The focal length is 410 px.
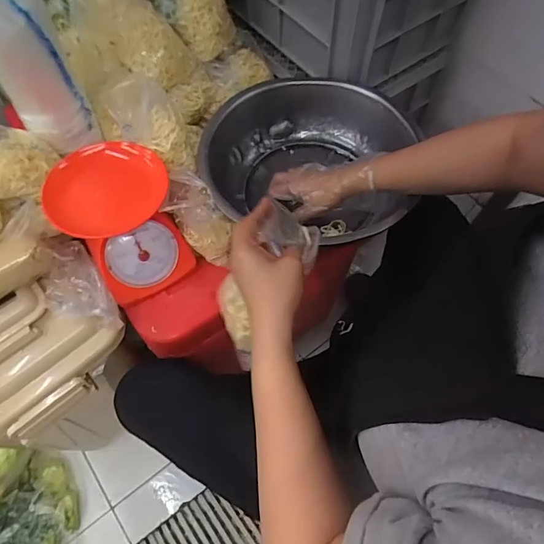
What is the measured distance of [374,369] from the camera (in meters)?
0.750

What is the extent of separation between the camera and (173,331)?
64.2cm

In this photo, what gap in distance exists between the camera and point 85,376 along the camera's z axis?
62.7 cm

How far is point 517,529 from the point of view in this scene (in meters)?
0.162

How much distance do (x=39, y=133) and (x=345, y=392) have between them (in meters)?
0.647

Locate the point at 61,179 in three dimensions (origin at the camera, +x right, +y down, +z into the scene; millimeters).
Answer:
(-282, -124, 550)

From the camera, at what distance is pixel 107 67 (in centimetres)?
66.0

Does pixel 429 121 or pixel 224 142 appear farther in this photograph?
pixel 429 121

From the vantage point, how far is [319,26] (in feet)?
2.448

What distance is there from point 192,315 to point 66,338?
0.188m

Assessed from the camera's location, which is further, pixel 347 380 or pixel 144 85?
pixel 347 380

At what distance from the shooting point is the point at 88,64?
0.647 metres

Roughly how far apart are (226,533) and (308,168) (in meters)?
0.880

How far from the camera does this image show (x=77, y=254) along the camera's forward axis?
63.2cm

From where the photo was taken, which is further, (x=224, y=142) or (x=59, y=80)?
(x=224, y=142)

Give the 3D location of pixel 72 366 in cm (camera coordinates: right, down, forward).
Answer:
(-29.2, 13.8, 60.0)

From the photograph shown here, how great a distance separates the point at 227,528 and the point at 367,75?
41.41 inches

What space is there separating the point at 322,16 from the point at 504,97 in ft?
1.626

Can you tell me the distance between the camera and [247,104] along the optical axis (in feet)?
2.392

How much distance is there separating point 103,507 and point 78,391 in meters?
0.578

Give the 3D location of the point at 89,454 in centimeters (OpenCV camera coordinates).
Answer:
(-46.3, 46.3, 104.0)

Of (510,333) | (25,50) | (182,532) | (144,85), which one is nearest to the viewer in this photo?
(25,50)

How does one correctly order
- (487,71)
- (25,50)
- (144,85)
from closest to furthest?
(25,50)
(144,85)
(487,71)
